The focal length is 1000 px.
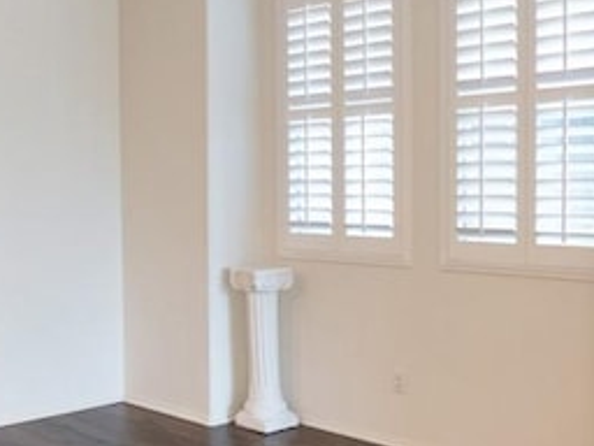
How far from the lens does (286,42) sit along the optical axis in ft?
18.0

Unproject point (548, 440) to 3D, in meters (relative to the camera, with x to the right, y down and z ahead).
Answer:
(1.09, 0.95, 4.52)

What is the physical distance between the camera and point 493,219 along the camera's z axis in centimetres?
461

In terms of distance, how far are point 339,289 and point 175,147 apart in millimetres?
1241

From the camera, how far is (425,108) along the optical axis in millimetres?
4850

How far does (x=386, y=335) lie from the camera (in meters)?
5.11

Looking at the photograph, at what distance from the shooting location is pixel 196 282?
18.2ft

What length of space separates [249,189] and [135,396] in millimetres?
1485

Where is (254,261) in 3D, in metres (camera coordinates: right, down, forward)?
(-0.25, 0.22, 5.67)

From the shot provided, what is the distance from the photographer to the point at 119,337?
6.05m

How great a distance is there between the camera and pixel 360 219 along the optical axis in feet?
17.0

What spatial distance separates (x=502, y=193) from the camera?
180 inches

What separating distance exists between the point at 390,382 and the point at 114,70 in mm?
2473

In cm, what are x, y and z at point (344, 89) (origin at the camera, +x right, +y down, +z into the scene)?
(24, -69, 520)

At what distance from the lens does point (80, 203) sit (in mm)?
5806

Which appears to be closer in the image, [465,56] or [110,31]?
[465,56]

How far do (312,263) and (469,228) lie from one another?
103cm

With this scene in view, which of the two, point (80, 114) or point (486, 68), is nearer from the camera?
point (486, 68)

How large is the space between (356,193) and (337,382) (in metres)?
1.01

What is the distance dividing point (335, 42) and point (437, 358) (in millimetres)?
1687
